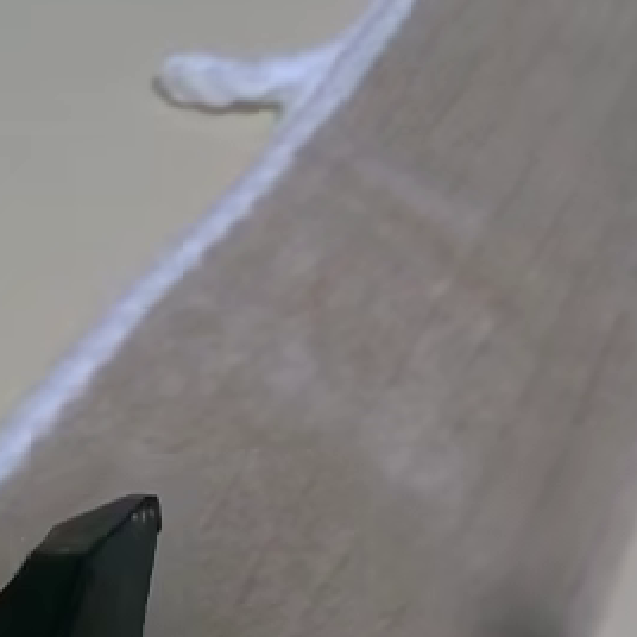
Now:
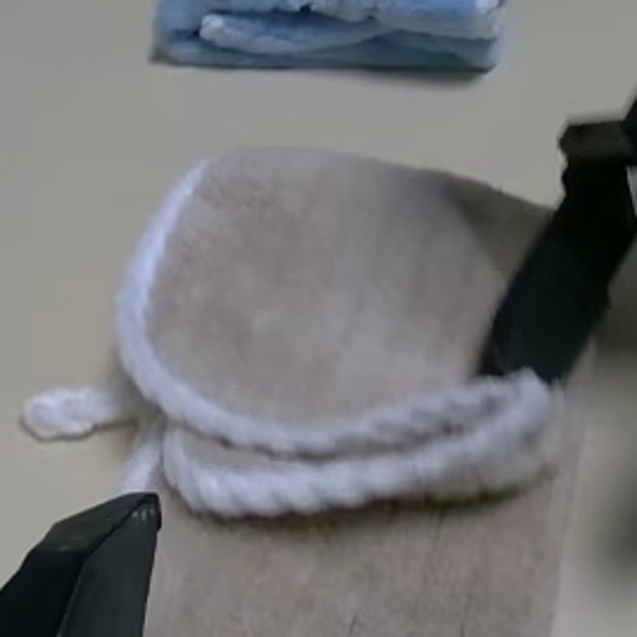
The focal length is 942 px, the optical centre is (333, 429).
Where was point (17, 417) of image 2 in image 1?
[153, 76]
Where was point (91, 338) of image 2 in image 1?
[249, 13]
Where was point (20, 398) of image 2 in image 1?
[160, 55]
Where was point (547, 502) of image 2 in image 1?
out of view
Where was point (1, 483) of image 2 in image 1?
[133, 130]
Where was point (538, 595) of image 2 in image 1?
out of view
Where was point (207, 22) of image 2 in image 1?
out of view
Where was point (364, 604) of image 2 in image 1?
[490, 340]
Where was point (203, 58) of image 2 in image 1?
out of view
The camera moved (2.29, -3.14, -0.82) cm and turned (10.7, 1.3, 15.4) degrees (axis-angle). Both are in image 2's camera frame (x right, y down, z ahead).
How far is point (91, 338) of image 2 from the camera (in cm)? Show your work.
In image 1: (249, 13)
Lens distortion: small
With the camera's turn undone = (249, 13) rotated by (-10.7, -1.3, -15.4) degrees = (154, 243)
Parallax in y = 243 − 338 = -95 px
Pixels from centre = 243 − 429 = -186 px
Depth = (focal length × move down − pixels from centre × move ahead) ÷ parallax = (942 × (-3.14) − (-186) × (-0.82)) ÷ (-95) = (-2957.88 − 152.52) ÷ (-95) = -3110.4 ÷ (-95) = 32.7 cm
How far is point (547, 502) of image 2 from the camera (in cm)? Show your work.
In image 1: out of view, so can't triangulate
Depth by eye ≈ 25.6 cm
